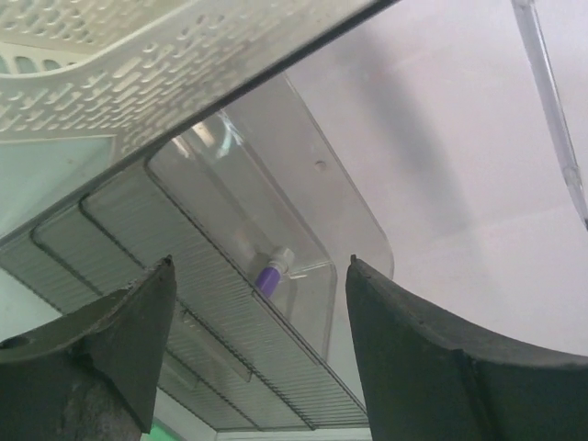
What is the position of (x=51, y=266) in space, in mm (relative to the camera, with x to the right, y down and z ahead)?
(-144, 28, 223)

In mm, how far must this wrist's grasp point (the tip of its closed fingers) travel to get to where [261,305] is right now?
69

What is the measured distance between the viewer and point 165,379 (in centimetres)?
29.2

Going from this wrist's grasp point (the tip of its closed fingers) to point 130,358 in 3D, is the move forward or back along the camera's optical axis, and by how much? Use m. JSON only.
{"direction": "back", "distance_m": 0.056}

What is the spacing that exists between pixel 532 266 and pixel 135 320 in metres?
0.522

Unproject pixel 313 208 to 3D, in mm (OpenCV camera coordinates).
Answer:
(18, -12, 381)

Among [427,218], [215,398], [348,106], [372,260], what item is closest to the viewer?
[215,398]

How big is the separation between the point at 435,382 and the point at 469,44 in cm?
41.4

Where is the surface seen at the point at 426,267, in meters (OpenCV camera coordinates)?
(0.176, 0.063, 0.544)

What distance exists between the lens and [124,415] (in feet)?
0.294

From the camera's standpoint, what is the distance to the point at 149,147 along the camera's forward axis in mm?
153

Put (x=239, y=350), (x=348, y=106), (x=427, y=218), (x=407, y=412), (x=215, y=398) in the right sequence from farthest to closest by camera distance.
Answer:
(x=427, y=218) > (x=348, y=106) > (x=215, y=398) > (x=239, y=350) > (x=407, y=412)

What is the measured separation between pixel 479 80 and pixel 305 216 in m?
0.227

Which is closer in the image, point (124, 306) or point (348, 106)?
point (124, 306)

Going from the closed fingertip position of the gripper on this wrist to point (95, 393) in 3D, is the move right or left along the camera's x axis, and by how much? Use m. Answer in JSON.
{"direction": "left", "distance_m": 0.026}

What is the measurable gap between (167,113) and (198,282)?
162mm

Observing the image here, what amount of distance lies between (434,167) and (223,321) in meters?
0.342

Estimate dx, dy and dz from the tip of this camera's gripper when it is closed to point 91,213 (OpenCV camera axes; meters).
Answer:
(-0.087, -0.020, 0.038)

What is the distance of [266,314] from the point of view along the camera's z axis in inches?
8.52

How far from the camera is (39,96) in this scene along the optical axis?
230 millimetres

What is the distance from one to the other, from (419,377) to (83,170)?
31.9cm

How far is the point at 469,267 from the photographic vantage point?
52.6 cm

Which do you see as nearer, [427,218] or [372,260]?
[372,260]

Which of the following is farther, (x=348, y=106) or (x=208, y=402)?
(x=348, y=106)

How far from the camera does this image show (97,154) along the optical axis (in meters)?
0.334

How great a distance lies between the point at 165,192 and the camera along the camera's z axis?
0.172m

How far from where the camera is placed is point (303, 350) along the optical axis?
23.4 cm
